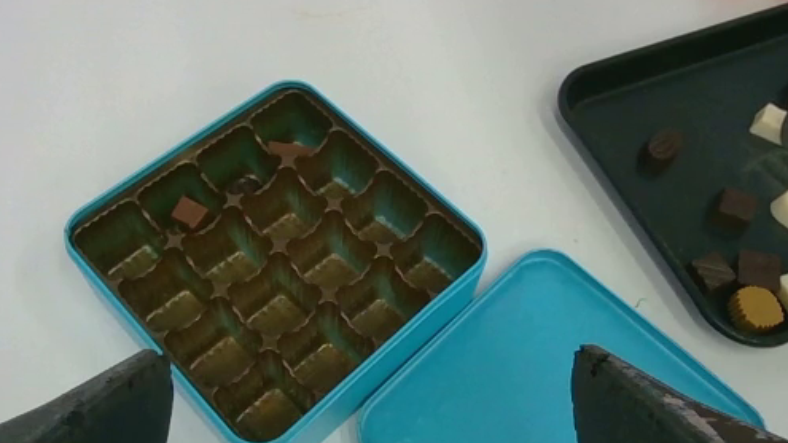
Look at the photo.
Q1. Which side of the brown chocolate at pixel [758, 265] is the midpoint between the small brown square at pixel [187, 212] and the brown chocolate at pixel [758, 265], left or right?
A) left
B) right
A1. A

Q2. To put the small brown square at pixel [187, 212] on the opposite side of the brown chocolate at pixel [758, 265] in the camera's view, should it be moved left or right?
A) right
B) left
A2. A

